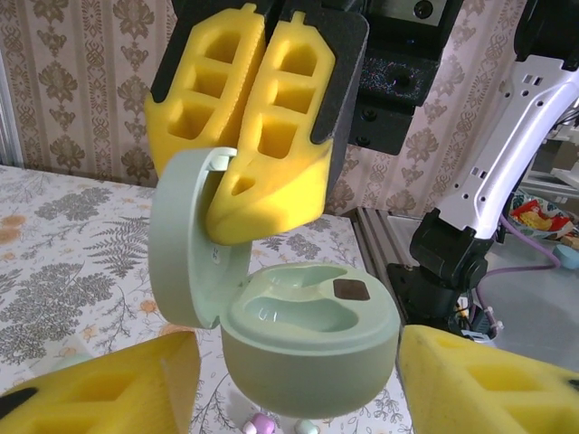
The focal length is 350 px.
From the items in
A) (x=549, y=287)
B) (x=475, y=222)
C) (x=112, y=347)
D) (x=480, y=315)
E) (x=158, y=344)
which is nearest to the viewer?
(x=158, y=344)

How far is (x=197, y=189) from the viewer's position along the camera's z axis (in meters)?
0.081

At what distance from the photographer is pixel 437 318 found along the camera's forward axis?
1.547 feet

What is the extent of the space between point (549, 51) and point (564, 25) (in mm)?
22

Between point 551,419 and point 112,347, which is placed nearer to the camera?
point 551,419

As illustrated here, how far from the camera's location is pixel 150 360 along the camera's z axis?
7.4 centimetres

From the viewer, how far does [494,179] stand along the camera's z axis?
0.379m

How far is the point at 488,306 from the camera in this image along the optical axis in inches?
20.79

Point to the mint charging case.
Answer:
(313, 344)

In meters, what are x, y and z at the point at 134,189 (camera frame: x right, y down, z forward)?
(-0.301, -0.054, 0.668)

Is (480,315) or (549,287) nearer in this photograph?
(480,315)

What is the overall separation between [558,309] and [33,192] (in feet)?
2.955

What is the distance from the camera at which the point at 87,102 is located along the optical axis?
2.176 feet

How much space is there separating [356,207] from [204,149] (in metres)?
0.708

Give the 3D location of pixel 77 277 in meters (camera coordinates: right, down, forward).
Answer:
(-0.274, 0.076, 0.445)

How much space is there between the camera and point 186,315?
8.4cm

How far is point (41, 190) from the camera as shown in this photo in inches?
23.98

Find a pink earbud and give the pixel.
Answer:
(260, 422)

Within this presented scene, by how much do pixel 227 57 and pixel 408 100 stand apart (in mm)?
70
